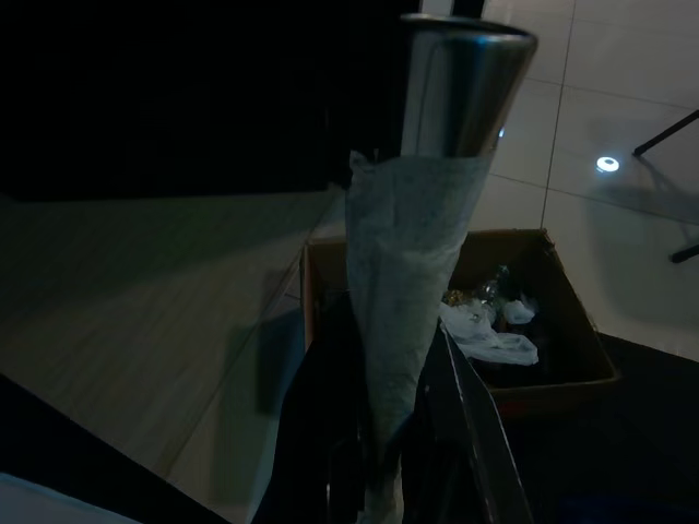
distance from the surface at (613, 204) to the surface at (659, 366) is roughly 0.455 meters
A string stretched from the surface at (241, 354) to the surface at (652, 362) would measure 0.813 meters.
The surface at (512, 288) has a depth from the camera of 0.858 meters.
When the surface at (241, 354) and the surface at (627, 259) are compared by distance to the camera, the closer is the surface at (241, 354).
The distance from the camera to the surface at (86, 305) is 0.930 meters.
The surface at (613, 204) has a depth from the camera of 1.122 meters.
